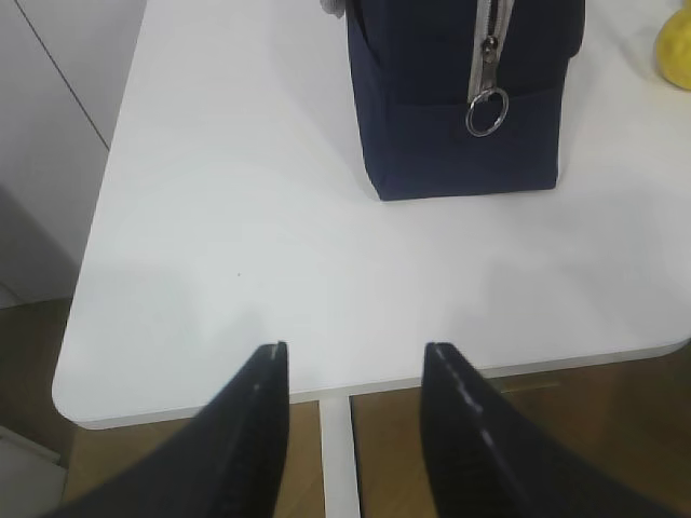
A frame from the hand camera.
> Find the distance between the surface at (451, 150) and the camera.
From the lens, the surface at (451, 150) is about 39.0 cm away.
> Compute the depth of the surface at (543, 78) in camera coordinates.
The surface at (543, 78) is at a depth of 35.2 cm.
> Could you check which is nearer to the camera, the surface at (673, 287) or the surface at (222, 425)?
Weighing the surface at (673, 287) against the surface at (222, 425) for camera distance, the nearer is the surface at (222, 425).
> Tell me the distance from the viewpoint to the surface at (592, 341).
The distance between the camera and the surface at (592, 341) comes out to 35.5 cm.
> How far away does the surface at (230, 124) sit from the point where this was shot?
From the lens, the surface at (230, 124) is about 50.4 cm away.
